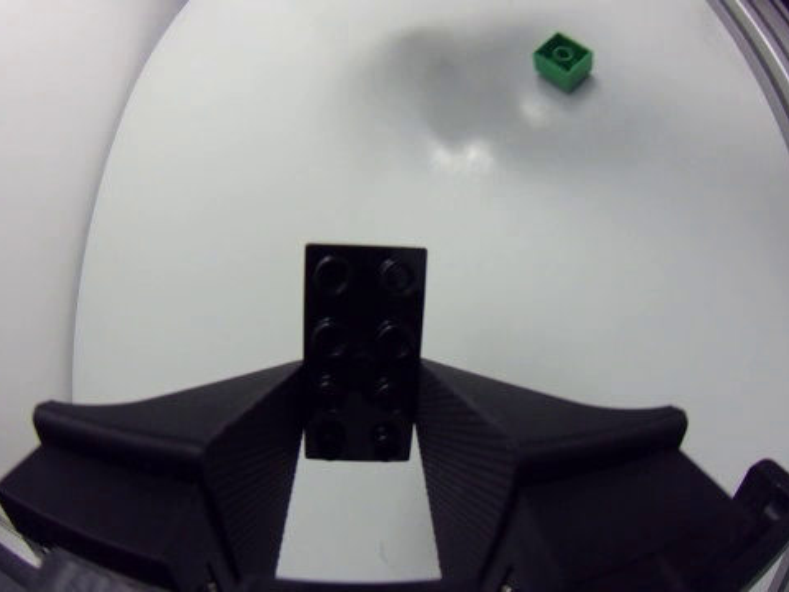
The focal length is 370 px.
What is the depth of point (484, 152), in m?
0.227
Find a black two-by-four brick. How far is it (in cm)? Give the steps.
Position in the image: (367, 336)
Opposite edges: (304, 351), (419, 356)
Apparent size = √((419 − 304)² + (356 − 351)²) = 115 px
True size ≈ 3.1 cm
Depth = focal length × true size ÷ apparent size = 370 × 3.1 ÷ 115 = 10.0 cm
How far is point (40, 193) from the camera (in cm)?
44.3
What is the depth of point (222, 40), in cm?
44.2
